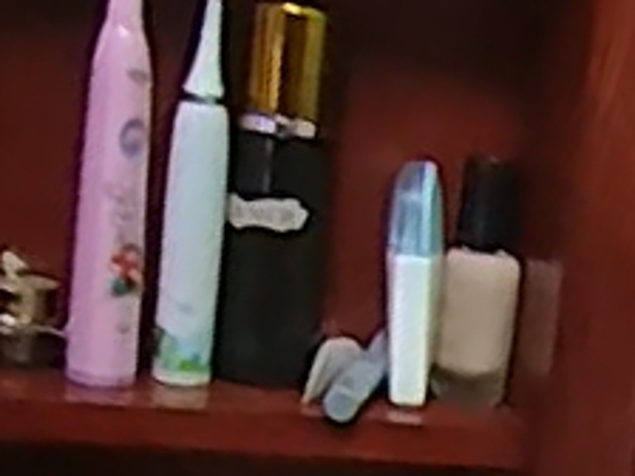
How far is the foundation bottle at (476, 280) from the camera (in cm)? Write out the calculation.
Endpoints: (495, 158), (467, 404)
Actual span ≈ 10.9 cm
Span in pixels = √((495 - 467)² + (404 - 158)²) = 248 px
Focal length ≈ 1620 px
Distance from the camera = focal length × actual span / span in pixels = 1620 × 10.9 / 248 = 71.2 cm
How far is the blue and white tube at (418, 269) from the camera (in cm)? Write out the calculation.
Endpoints: (415, 159), (413, 410)
Actual span ≈ 10.8 cm
Span in pixels = √((415 - 413)² + (410 - 159)²) = 251 px
Distance from the camera = focal length × actual span / span in pixels = 1620 × 10.8 / 251 = 69.7 cm
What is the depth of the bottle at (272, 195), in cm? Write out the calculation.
Endpoints: (296, 1), (264, 388)
Actual span ≈ 16.9 cm
Span in pixels = √((296 - 264)² + (388 - 1)²) = 388 px
Distance from the camera = focal length × actual span / span in pixels = 1620 × 16.9 / 388 = 70.6 cm
